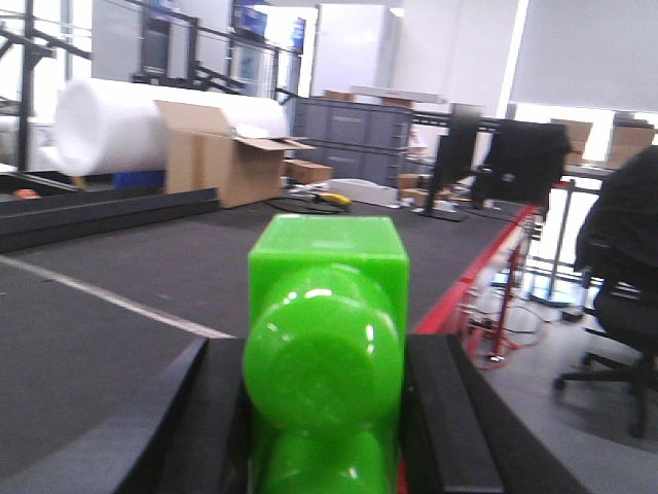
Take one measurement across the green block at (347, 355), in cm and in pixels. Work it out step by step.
Physical size ~ 3.0 cm
Edge pixels: (245, 351), (404, 358)
Size in pixels = sqrt((404 - 245)**2 + (358 - 351)**2) = 159 px
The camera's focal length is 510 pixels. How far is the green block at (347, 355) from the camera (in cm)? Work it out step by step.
Distance from the camera = focal length * physical size / size in pixels = 510 * 3.0 / 159 = 9.6 cm
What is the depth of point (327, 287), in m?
0.095
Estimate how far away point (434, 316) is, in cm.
106.8
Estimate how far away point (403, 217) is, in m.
2.155
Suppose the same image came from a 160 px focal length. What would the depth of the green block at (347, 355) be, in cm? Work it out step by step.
Distance from the camera = focal length * physical size / size in pixels = 160 * 3.0 / 159 = 3.0 cm
